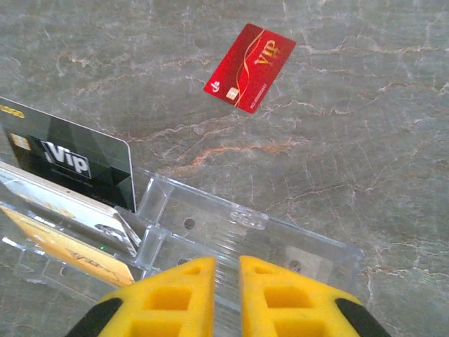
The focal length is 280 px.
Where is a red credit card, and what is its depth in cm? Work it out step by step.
Location: (250, 67)
Opposite edges: (227, 52), (274, 81)
Apparent size = √((274 - 227)² + (81 - 52)²) = 55 px
Real size ≈ 5.4 cm
Depth = focal length · real size / apparent size = 280 · 5.4 / 55 = 27.5 cm
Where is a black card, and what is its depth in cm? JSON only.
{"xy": [70, 161], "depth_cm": 14.7}
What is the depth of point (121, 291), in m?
0.068
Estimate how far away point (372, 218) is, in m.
0.209
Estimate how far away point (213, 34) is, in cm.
27.0
